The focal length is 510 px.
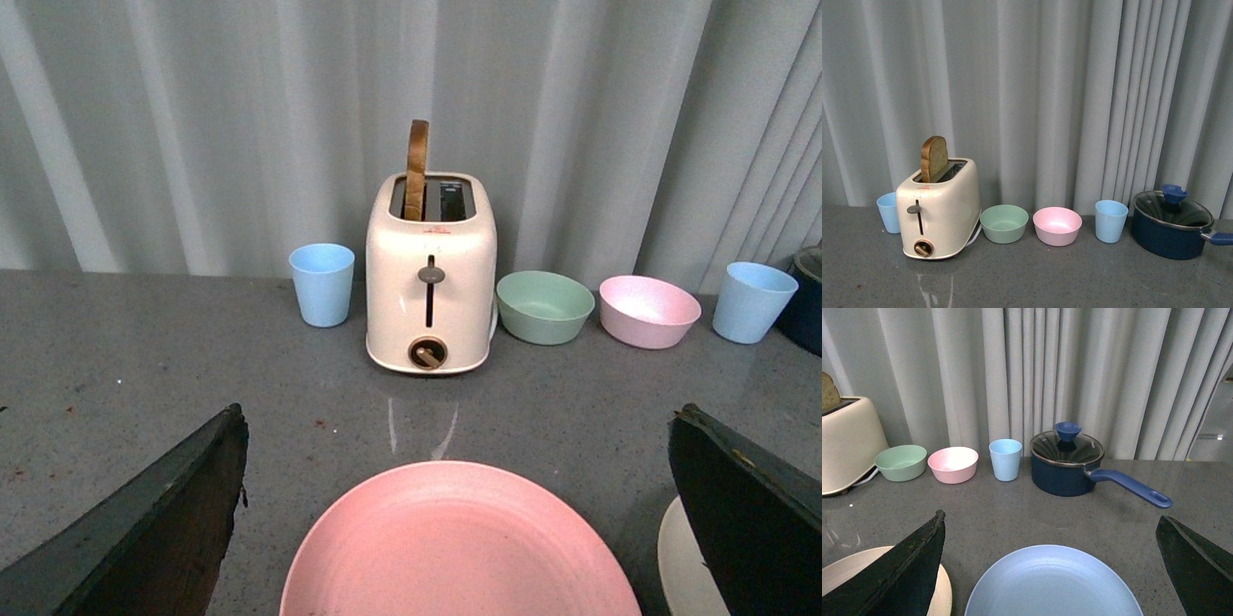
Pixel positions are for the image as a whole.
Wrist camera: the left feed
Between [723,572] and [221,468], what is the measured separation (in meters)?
0.086

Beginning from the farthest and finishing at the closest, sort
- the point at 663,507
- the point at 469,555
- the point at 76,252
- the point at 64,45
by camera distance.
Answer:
1. the point at 76,252
2. the point at 64,45
3. the point at 663,507
4. the point at 469,555

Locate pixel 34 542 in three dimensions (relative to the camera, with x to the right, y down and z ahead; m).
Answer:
(-0.281, 0.169, 0.379)

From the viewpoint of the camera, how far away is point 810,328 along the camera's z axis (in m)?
0.619

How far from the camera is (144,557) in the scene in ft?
0.218

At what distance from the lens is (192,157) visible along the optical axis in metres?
0.645

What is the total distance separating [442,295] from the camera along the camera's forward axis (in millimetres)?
489

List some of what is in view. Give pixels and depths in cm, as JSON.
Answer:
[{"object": "pink plate", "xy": [456, 545], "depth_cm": 39.1}]

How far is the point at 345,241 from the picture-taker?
73.2 cm

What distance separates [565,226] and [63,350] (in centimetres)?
65.0

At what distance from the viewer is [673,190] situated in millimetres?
664

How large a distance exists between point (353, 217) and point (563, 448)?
0.423 meters

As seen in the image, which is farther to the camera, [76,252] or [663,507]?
[76,252]

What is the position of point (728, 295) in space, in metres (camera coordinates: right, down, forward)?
(0.395, -0.025, 0.632)

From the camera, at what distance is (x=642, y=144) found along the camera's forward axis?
59.9 cm

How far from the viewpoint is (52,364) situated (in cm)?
56.0

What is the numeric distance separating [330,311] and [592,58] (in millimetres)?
424

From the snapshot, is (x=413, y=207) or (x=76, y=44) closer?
(x=413, y=207)
